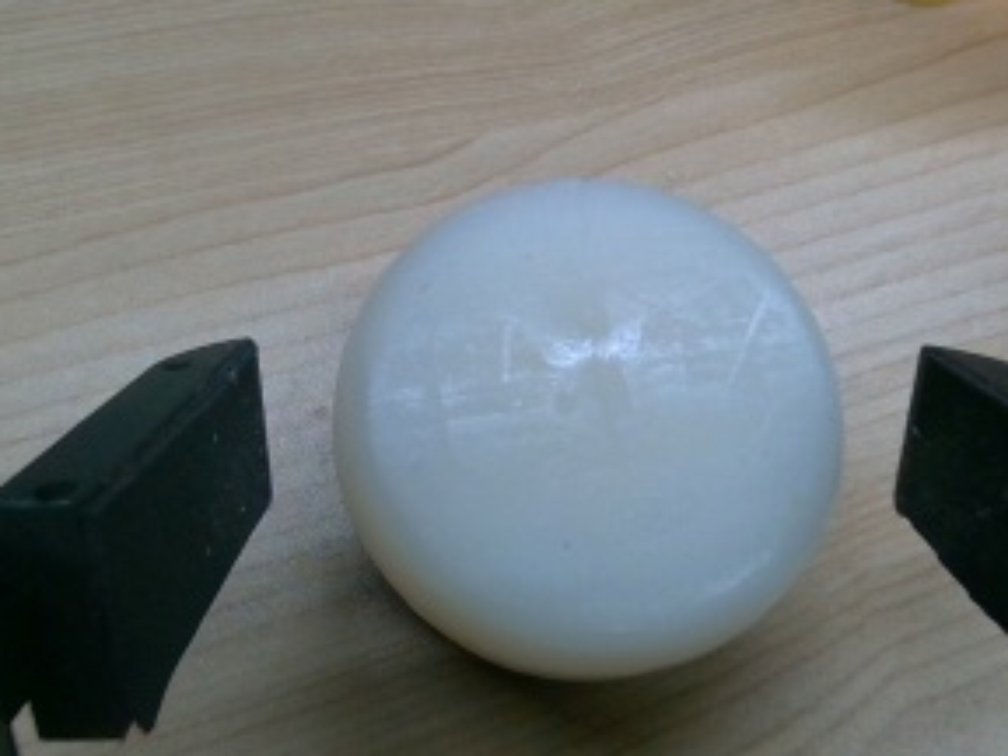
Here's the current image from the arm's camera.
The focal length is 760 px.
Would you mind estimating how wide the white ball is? Approx. 0.062 m.
